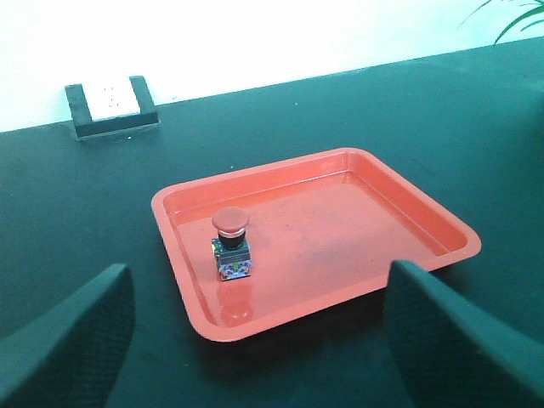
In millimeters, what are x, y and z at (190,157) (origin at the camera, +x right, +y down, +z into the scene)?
(-123, -47, 699)

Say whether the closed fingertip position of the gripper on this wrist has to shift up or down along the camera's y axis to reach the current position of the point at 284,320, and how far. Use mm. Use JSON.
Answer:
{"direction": "down", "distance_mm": 91}

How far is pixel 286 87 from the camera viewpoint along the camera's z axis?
969mm

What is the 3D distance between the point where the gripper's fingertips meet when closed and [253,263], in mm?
367

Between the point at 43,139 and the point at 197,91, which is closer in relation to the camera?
the point at 43,139

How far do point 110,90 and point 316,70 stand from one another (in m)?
0.48

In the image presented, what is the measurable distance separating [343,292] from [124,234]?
0.938ft

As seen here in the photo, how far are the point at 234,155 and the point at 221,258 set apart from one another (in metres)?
0.29

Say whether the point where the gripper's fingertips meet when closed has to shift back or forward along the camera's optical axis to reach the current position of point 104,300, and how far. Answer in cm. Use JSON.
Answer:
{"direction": "back", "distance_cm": 2.8}

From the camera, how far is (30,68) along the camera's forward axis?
751mm

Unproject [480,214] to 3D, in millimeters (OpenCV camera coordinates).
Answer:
(285, 38, 560)

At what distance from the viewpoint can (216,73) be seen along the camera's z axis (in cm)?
91.1

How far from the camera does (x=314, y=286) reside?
1.479ft

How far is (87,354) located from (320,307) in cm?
33.4

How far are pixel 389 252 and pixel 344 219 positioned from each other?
0.08m

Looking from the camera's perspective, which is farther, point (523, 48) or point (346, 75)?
point (523, 48)

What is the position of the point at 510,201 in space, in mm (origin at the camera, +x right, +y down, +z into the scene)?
(339, 22, 585)

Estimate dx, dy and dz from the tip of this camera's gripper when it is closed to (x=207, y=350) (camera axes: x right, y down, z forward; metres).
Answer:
(-0.053, 0.122, 0.268)

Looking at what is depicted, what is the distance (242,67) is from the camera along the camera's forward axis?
0.93m

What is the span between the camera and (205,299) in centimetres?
43.7

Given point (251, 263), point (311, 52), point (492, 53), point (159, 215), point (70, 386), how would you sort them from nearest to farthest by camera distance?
point (70, 386)
point (251, 263)
point (159, 215)
point (311, 52)
point (492, 53)

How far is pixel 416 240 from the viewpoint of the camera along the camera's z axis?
1.686 feet

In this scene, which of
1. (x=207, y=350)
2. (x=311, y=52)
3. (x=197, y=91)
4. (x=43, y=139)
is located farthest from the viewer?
(x=311, y=52)

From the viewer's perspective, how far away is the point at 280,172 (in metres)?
0.61

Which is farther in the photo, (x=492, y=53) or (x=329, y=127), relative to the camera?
(x=492, y=53)

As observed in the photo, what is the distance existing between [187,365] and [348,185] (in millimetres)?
348

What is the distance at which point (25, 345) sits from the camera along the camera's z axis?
0.249ft
